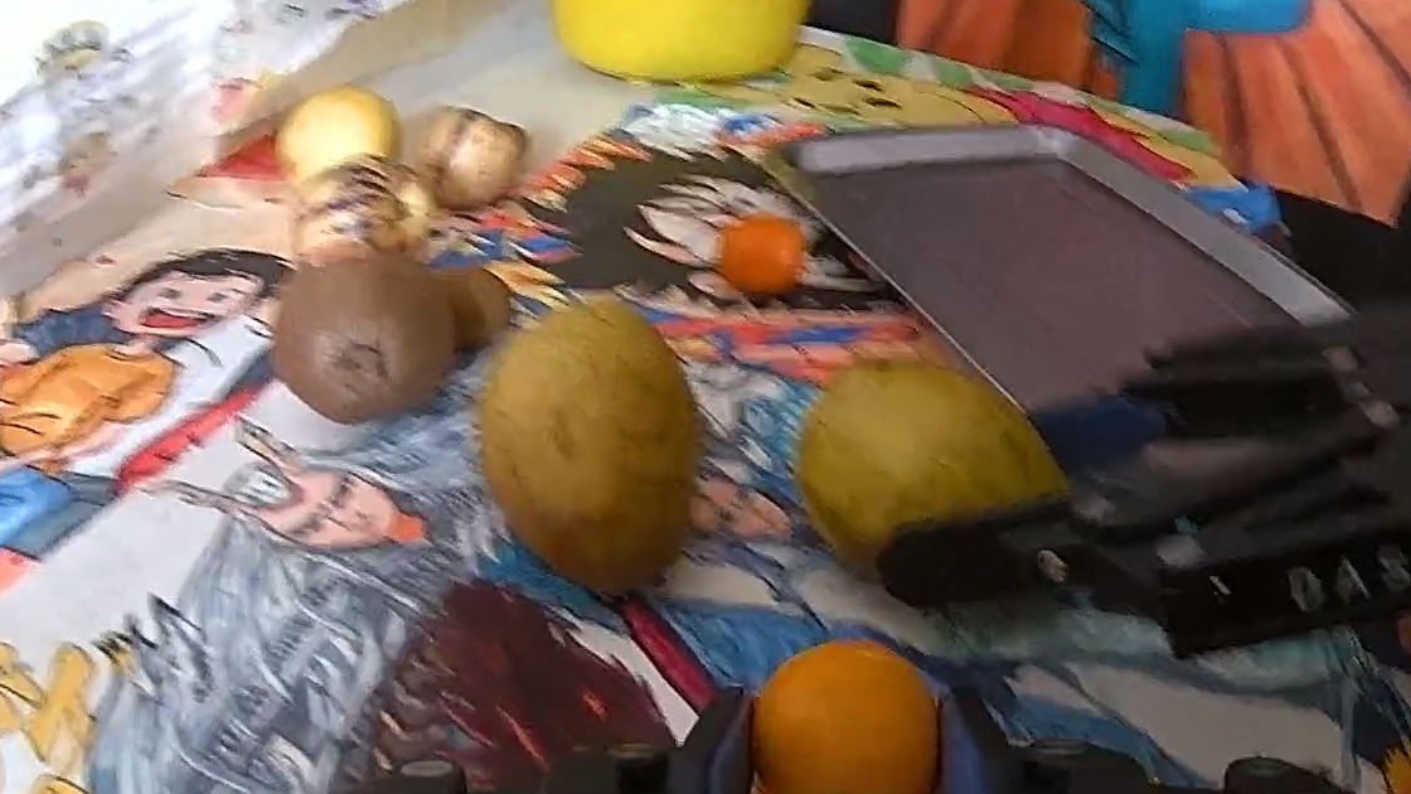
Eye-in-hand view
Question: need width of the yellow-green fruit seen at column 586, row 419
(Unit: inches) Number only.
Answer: 2.0

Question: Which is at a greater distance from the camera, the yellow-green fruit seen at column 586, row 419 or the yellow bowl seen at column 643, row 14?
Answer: yellow bowl

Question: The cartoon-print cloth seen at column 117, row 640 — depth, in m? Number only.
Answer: 0.158

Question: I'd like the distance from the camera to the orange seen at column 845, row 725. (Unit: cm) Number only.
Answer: 13.7

